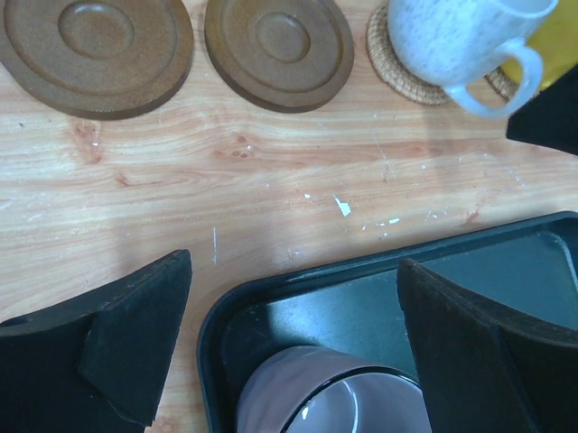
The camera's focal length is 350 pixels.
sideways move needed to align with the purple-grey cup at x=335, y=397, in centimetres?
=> 2.7 right
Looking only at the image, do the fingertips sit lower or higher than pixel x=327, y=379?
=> higher
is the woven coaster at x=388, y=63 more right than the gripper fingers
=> yes
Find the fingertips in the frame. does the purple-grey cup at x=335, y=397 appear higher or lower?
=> lower
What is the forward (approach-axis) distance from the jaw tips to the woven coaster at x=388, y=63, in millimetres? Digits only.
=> 195
